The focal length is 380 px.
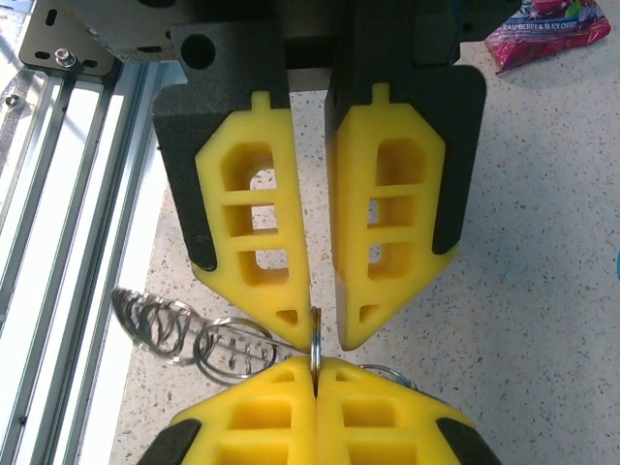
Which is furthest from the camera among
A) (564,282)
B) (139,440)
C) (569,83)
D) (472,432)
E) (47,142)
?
(569,83)

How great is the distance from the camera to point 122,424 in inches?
9.70

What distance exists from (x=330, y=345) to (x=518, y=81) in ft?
0.991

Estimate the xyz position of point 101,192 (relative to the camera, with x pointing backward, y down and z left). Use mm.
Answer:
(-282, -33, 158)

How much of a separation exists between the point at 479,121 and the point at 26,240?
0.996 ft

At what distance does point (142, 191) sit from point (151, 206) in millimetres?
14

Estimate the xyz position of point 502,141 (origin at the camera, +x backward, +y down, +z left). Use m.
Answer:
(-0.338, -0.085, -0.171)

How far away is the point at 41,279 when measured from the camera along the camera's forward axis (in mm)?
261

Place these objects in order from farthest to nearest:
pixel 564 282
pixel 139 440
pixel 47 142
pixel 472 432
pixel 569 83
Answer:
pixel 569 83 → pixel 564 282 → pixel 47 142 → pixel 139 440 → pixel 472 432

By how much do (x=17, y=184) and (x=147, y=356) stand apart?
158 mm

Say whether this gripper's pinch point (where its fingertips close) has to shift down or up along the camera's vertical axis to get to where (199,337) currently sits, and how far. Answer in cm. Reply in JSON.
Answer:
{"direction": "down", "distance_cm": 3.6}

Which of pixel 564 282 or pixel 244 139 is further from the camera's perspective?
pixel 564 282

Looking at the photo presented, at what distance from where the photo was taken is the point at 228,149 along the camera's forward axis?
75mm

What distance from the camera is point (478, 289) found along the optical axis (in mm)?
302

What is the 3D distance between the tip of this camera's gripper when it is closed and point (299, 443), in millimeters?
36

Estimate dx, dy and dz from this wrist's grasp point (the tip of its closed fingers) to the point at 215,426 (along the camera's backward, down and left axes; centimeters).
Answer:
(3.1, -0.3, 1.7)

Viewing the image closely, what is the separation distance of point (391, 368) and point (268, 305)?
0.708ft

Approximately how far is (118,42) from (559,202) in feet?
1.189

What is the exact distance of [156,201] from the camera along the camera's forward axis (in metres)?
0.288

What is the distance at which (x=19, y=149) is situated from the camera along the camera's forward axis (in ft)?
0.914

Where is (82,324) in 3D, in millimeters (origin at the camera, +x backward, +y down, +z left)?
(-261, 61, 159)

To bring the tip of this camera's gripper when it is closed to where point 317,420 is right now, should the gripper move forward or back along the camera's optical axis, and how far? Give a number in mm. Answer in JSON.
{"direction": "back", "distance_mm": 30}

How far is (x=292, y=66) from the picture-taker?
10.4 centimetres

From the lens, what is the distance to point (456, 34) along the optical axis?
7.0cm

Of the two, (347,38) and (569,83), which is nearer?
(347,38)

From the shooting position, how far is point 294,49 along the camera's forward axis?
9.5 centimetres
